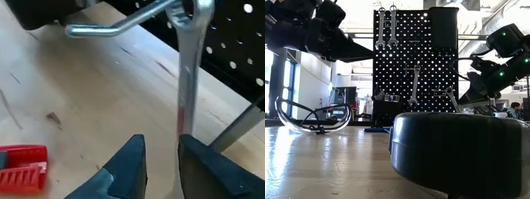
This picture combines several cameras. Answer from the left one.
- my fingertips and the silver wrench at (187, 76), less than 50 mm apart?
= yes
